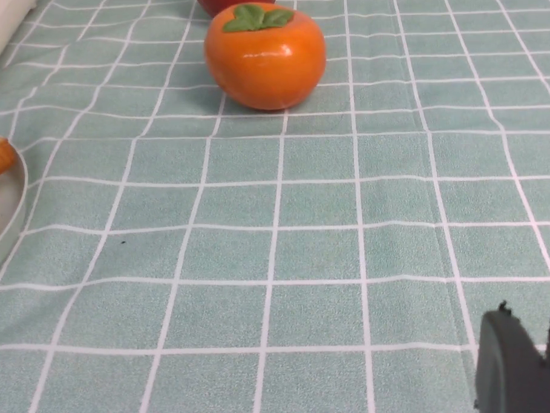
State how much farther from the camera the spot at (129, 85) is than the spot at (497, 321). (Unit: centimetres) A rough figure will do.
roughly 35 cm
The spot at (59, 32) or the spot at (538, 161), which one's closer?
the spot at (538, 161)
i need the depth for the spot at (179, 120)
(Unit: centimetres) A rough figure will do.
roughly 40 cm
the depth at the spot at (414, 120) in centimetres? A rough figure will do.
roughly 38 cm
